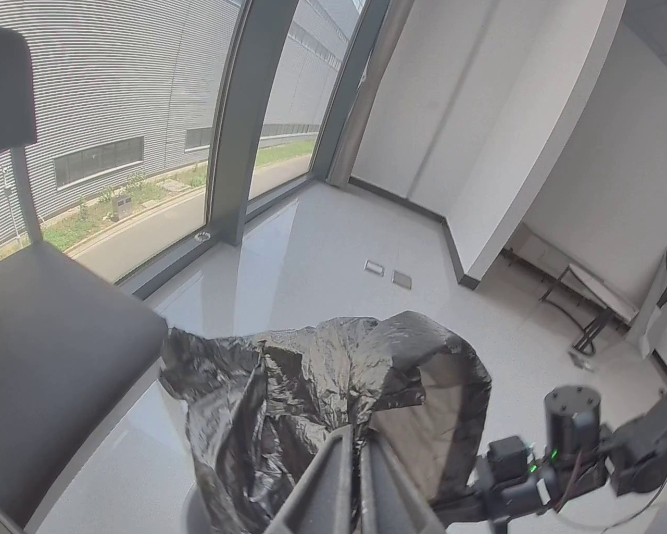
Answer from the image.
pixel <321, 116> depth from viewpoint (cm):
214
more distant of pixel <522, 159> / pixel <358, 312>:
pixel <522, 159>
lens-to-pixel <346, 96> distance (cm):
211
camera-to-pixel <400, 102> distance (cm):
227
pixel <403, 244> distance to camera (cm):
192
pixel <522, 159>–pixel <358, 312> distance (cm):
139
